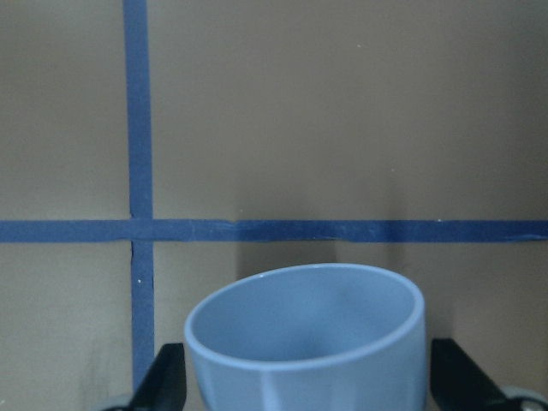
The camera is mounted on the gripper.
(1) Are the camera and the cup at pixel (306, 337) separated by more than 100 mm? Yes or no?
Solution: yes
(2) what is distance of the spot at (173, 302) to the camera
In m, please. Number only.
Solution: 0.179
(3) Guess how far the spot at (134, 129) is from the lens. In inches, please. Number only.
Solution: 6.8
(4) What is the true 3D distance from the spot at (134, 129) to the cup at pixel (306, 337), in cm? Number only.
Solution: 11.5
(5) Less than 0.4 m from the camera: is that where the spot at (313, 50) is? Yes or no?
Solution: yes
